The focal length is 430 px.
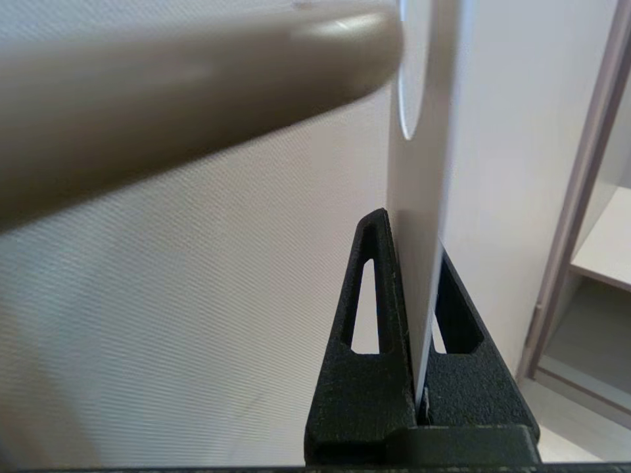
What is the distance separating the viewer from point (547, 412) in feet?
3.279

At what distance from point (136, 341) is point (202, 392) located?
53 mm

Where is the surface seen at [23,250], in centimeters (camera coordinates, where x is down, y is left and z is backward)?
(0.4, 8.8, -13.7)

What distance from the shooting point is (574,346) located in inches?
42.64

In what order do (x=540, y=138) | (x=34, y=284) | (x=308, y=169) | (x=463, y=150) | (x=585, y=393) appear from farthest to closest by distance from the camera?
(x=585, y=393) > (x=540, y=138) > (x=463, y=150) > (x=308, y=169) > (x=34, y=284)

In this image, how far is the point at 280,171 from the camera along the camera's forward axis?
0.207 meters

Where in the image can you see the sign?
(422, 191)

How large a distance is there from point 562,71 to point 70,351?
0.602m

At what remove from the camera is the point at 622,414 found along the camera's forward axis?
0.940 meters

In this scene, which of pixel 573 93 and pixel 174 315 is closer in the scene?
pixel 174 315

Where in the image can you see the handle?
[131,112]

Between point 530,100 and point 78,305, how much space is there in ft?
1.589

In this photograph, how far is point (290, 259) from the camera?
0.765ft

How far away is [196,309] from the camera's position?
195 millimetres

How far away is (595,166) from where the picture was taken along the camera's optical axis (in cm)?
77.4

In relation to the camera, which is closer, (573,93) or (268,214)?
(268,214)

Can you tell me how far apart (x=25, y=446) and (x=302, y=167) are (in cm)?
15.5

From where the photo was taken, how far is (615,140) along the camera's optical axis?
32.22 inches

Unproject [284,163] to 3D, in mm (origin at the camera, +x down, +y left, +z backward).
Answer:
(-35, 14, -207)
